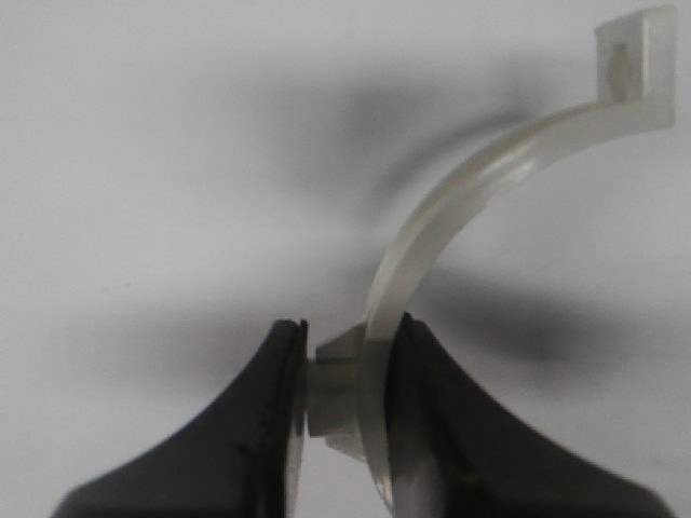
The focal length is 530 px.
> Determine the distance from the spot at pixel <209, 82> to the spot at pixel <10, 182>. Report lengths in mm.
About 68 mm.
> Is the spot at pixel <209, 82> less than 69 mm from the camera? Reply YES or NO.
NO
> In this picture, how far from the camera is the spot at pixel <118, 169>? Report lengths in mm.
Somewhere near 162 mm.
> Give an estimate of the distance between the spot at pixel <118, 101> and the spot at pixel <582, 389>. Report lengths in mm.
Roughly 171 mm.
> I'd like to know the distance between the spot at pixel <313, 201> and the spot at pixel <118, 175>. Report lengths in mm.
Close to 60 mm.
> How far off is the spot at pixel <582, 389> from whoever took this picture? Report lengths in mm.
Roughly 174 mm.
